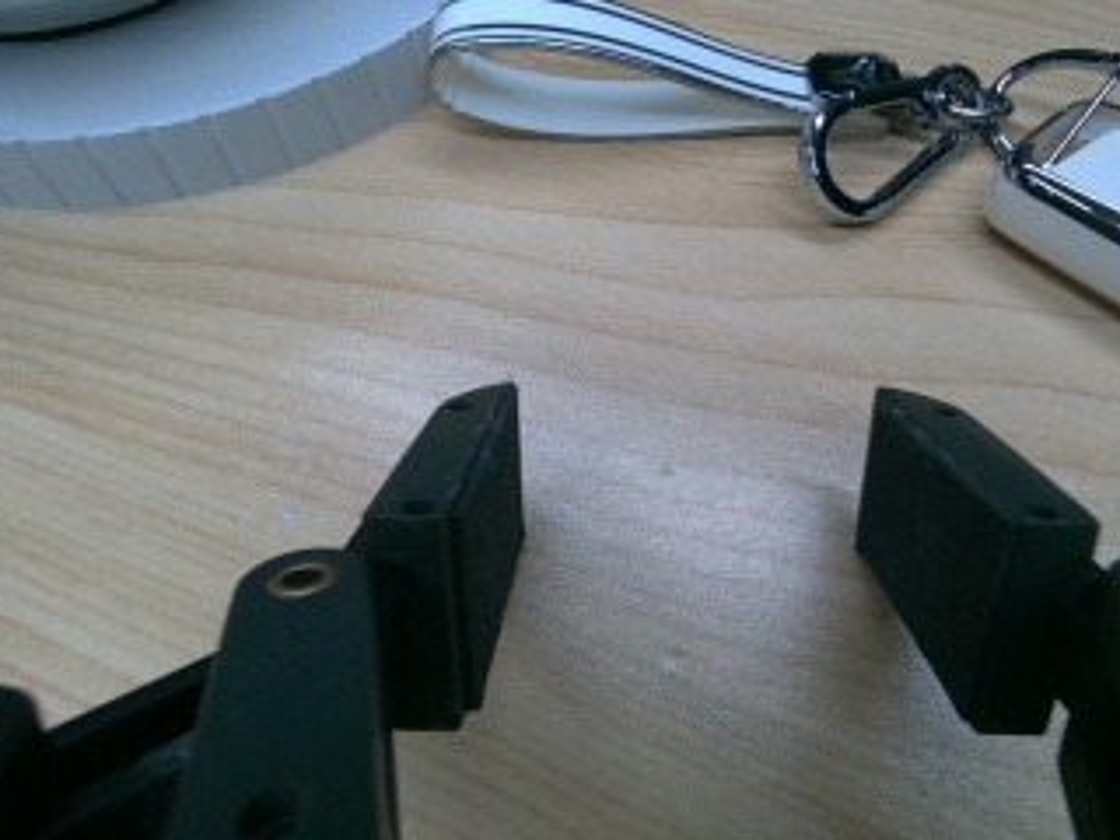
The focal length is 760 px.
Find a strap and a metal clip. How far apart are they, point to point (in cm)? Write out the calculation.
Strap: pixel (719, 89), depth ~ 13.9 cm
Metal clip: pixel (939, 99), depth ~ 14.2 cm
Gap in the image plane ~ 4.2 cm
Depth gap = 14.2 - 13.9 = 0.3 cm
Total distance = sqrt(gap in the image plane**2 + depth gap**2) = sqrt(4.2**2 + 0.3**2) = 4.2 cm
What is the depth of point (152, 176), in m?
0.136
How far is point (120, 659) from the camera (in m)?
0.100
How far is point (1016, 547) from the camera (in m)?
0.066
